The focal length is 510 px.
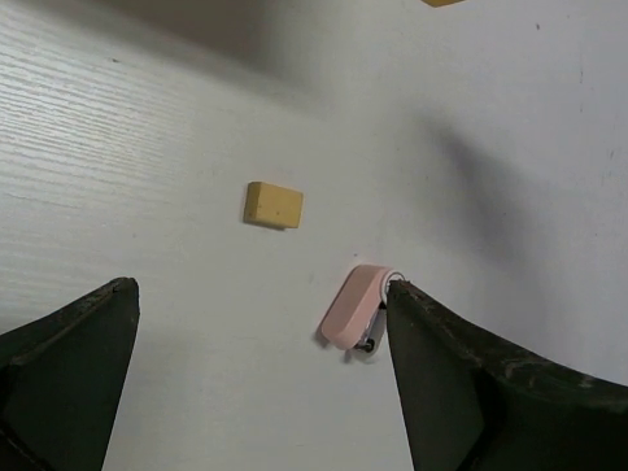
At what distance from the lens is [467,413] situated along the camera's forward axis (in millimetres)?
87

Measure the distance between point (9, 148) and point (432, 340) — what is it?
7.73 inches

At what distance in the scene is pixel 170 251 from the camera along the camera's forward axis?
0.865ft

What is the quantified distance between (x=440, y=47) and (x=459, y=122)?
0.064m

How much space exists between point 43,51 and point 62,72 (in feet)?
0.038

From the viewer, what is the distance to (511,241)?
504 mm

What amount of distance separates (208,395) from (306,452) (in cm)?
9.2

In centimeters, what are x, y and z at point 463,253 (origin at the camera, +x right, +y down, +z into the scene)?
(12.9, 1.6, 44.8)

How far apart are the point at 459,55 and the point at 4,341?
0.422 metres

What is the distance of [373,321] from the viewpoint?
342mm

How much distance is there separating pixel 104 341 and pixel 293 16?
254mm

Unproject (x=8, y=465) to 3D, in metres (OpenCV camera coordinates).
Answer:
(-0.048, 0.037, 0.077)

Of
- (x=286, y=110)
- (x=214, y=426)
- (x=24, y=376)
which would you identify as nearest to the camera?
(x=24, y=376)

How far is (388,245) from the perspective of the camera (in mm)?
381

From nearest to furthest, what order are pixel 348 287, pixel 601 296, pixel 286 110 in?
1. pixel 286 110
2. pixel 348 287
3. pixel 601 296

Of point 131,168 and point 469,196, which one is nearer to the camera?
point 131,168

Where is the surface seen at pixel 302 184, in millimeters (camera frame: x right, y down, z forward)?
(-7, -32, 323)

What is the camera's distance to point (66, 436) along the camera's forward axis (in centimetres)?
9.8

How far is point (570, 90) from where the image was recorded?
1.893 ft

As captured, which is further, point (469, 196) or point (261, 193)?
point (469, 196)

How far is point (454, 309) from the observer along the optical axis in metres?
0.443

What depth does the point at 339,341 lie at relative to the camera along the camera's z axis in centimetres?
32.7

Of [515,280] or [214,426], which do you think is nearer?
[214,426]
